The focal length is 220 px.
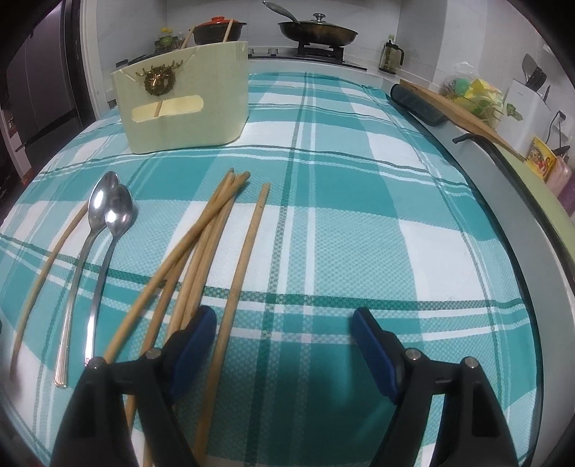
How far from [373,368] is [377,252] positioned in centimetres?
8.8

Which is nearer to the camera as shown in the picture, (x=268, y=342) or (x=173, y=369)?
(x=173, y=369)

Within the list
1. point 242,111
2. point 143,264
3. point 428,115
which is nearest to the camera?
point 143,264

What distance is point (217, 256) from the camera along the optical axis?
0.464ft

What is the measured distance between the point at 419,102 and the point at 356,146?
0.27 m

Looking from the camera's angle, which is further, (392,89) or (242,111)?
(392,89)

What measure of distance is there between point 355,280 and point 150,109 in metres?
0.27

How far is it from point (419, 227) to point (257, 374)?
168mm

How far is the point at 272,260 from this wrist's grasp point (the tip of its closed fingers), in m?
0.03

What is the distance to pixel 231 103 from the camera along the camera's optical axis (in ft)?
0.65

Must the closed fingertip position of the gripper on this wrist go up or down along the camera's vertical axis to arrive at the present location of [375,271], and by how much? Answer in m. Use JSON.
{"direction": "up", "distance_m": 0.021}

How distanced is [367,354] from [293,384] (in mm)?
40

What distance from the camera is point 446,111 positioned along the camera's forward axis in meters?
0.24

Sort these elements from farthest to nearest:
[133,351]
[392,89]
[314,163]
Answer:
[392,89], [314,163], [133,351]

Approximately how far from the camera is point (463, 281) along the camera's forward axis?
13.4cm

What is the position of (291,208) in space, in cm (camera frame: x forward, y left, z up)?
(17.0, -0.6, 3.1)

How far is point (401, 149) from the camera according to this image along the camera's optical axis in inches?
10.05

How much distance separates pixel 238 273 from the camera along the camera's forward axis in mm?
132

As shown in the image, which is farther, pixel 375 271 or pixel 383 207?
pixel 383 207

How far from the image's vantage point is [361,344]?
99 mm

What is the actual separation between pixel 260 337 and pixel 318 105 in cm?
38.5

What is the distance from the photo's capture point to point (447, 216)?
0.587ft

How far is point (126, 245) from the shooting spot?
141 mm

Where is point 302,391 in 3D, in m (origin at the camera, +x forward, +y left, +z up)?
(0.095, -0.010, -0.073)

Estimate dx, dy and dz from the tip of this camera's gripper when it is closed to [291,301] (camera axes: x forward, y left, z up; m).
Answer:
(-0.004, -0.003, 0.006)

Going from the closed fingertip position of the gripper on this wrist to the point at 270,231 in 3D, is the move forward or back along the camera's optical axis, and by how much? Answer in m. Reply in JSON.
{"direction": "forward", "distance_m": 0.026}

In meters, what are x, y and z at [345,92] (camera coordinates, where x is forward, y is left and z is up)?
(0.440, -0.156, 0.396)
